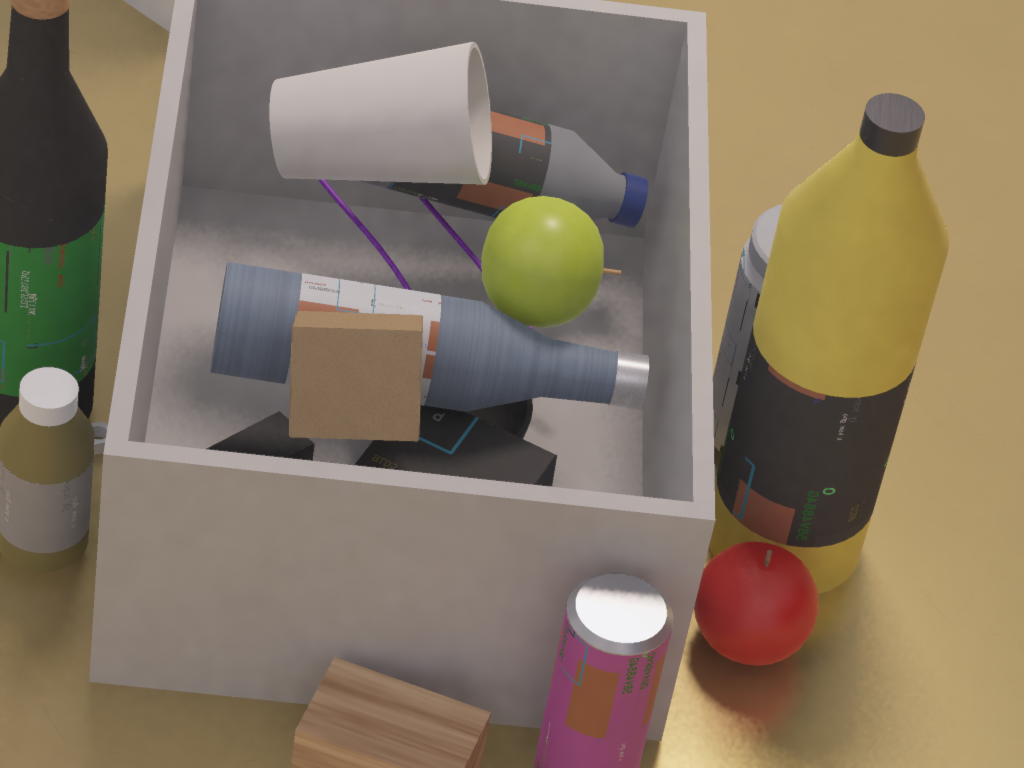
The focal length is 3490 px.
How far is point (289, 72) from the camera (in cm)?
202.1
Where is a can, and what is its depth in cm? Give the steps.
Position in the image: (605, 674)
Edge pixels: (554, 665), (657, 686)
Apparent size = √((657 - 554)² + (686 - 665)²) = 105 px
Real size ≈ 5.2 cm
Distance from the camera = focal length × real size / apparent size = 3490 × 5.2 / 105 = 172.8 cm
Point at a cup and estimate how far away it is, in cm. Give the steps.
Position in the image: (387, 120)
Edge pixels: (270, 113), (490, 113)
Apparent size = 490 - 270 = 220 px
Real size ≈ 12.7 cm
Distance from the camera = focal length × real size / apparent size = 3490 × 12.7 / 220 = 201.5 cm
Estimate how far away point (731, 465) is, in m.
1.882
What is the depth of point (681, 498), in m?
1.766
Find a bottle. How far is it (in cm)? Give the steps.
Position in the image: (833, 349)
Edge pixels: (755, 314), (916, 360)
Apparent size = √((916 - 755)² + (360 - 314)²) = 167 px
Real size ≈ 8.7 cm
Distance from the camera = focal length × real size / apparent size = 3490 × 8.7 / 167 = 181.8 cm
